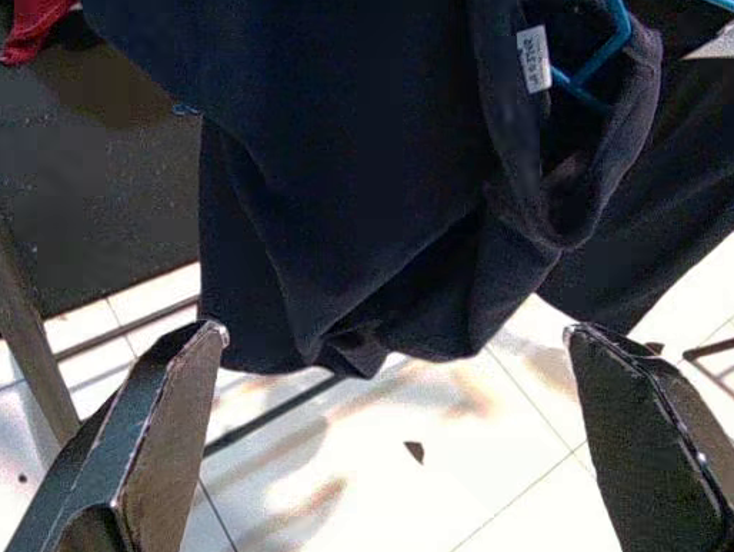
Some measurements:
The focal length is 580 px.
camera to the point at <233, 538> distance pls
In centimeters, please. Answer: 82.2
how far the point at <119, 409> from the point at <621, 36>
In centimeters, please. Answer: 26.5
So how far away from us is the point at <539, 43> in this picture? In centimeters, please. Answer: 22.5
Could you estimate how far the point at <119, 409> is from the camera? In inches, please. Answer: 3.1
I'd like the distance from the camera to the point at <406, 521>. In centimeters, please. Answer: 88.3
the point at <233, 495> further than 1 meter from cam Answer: no
